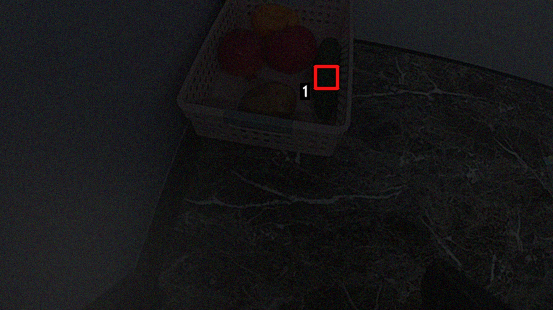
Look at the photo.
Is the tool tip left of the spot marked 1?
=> Yes
